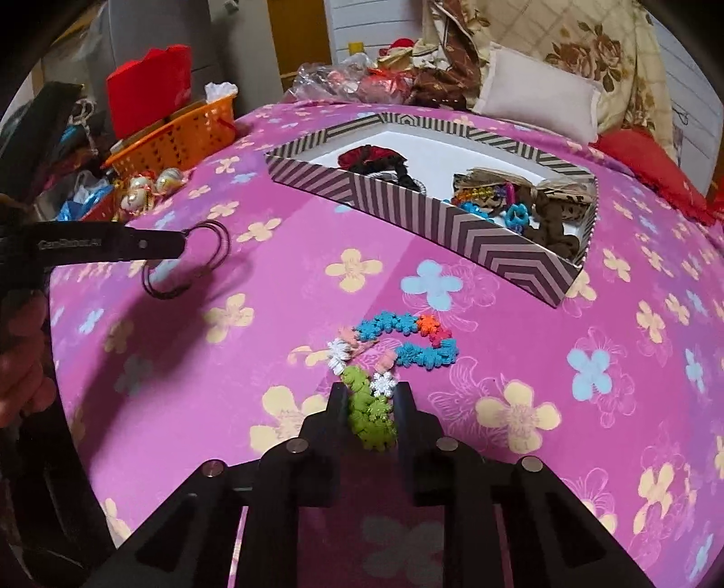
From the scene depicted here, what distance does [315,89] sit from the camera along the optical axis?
25.54 inches

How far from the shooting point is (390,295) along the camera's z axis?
16.9 cm

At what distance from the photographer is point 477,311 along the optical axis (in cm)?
15.6

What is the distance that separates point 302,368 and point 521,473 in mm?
114

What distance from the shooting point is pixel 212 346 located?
157 millimetres

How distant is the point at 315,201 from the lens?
0.250m

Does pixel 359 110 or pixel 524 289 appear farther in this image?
pixel 359 110

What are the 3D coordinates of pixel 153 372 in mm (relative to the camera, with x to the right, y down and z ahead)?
(-144, 34, 149)

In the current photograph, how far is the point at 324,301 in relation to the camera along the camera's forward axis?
6.73 inches

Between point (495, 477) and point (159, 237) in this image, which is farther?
point (159, 237)

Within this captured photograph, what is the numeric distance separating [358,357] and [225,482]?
0.310 feet

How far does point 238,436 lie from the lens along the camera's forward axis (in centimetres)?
12.3

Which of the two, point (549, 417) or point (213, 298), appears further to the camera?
point (213, 298)

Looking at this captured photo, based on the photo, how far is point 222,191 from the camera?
12.08 inches

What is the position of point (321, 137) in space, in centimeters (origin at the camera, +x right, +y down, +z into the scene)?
(-5.6, -24.4, 30.9)

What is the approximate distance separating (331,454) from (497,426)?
3.30 inches

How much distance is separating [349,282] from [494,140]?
0.293 metres
